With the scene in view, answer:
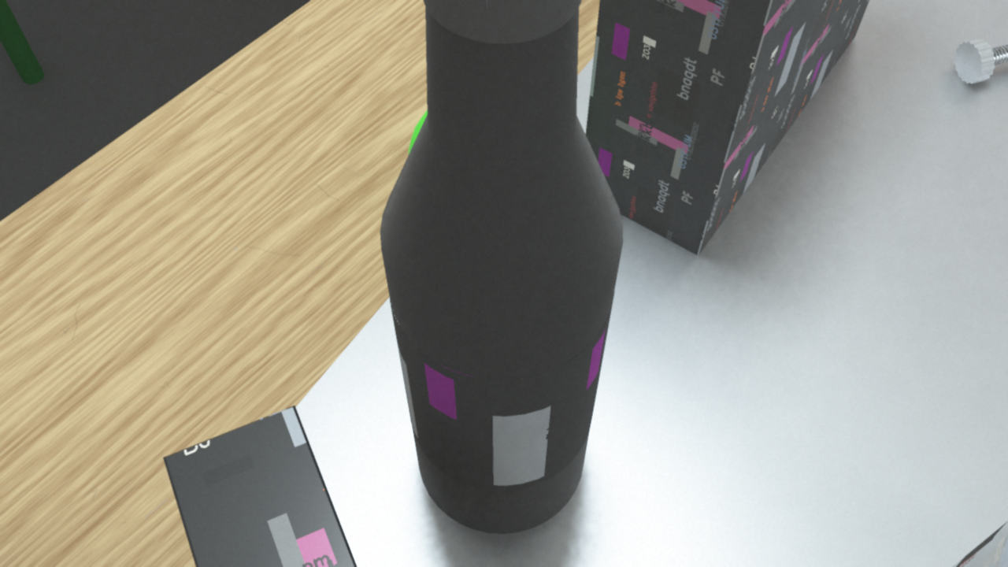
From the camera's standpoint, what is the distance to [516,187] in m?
0.211

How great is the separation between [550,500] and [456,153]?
0.165 metres

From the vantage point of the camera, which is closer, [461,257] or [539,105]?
[539,105]

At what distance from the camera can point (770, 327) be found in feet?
1.299

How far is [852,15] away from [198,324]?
30.5cm

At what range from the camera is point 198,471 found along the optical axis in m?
0.265

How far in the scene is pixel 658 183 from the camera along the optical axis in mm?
395

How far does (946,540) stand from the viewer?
350 mm

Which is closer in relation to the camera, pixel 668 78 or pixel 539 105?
pixel 539 105

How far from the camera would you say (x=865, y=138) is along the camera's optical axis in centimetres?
44.8

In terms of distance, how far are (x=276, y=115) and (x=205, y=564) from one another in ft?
0.825

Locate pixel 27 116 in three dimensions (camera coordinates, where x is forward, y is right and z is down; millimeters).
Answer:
(1257, -588, -206)

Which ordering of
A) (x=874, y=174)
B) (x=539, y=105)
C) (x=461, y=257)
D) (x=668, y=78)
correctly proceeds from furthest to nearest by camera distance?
(x=874, y=174) > (x=668, y=78) > (x=461, y=257) > (x=539, y=105)

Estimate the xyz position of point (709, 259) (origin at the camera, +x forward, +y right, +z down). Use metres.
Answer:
(0.413, 0.083, -0.010)

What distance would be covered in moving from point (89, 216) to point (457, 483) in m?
0.210

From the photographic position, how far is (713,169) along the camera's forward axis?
370 millimetres

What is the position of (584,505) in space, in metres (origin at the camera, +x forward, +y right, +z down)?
(0.356, 0.028, 0.078)

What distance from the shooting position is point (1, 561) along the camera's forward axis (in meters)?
0.346

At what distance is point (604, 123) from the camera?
0.388 metres

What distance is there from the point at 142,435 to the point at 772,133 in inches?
10.74

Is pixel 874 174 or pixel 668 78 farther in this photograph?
pixel 874 174

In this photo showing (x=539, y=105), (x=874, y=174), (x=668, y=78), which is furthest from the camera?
(x=874, y=174)

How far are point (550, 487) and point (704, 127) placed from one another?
13.6 centimetres
